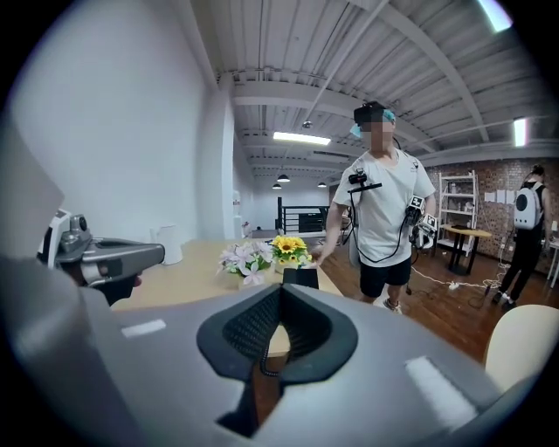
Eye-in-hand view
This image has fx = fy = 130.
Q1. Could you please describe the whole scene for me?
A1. A person in a white T-shirt and black shorts, wearing a headset and strapped-on equipment, stands beside a light wooden table with flowers on it. The room has a white ceiling with beams and lights, a wooden floor and a brick wall, and another person with a white backpack stands at the right. A dark gripper is visible at the bottom of the view.

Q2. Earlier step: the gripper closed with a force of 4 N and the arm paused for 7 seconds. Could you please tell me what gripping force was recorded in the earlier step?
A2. 4 N

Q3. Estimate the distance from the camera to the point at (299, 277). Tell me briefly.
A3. The depth of the point at (299, 277) is 0.41 m.

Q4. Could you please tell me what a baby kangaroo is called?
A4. A joey

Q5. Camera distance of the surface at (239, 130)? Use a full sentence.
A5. The surface at (239, 130) lies at roughly 2.85 m from the camera.

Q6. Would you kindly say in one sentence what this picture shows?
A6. It shows a wide-angle view past a dark gripper of a large room where a person wearing a headset and gear stands next to a table with flowers.

